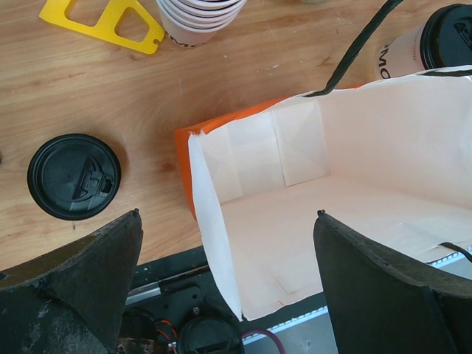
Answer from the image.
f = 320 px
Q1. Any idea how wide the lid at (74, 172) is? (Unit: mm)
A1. I'd put it at 94mm.

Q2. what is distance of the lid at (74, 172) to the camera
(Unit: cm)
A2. That's 34.8cm.

